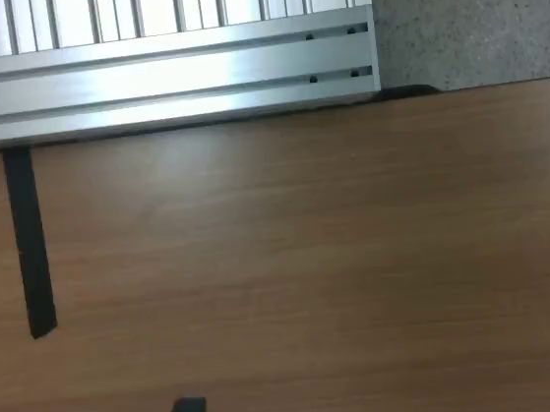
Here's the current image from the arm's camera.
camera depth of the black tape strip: 50.6cm
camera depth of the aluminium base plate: 46.0cm
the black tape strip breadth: 2.4cm
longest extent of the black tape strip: 15.9cm
